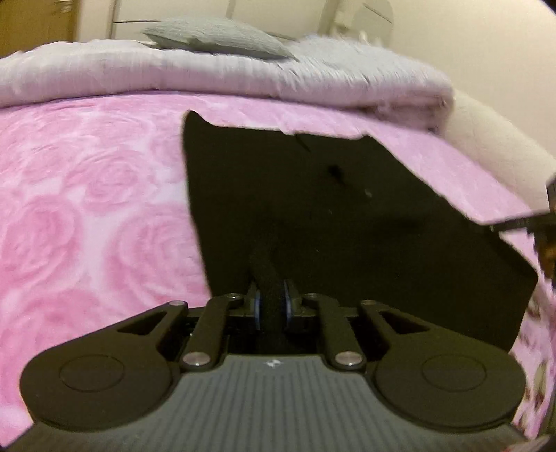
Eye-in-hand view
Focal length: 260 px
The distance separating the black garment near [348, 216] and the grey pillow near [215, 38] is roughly 59 cm.
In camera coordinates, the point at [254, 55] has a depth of 63 cm.
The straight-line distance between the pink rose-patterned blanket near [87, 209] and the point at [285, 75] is 61 cm.
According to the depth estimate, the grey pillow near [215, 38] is 54 cm from the camera.
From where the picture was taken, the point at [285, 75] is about 62 cm away.
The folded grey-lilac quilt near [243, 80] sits 58 cm from the camera.
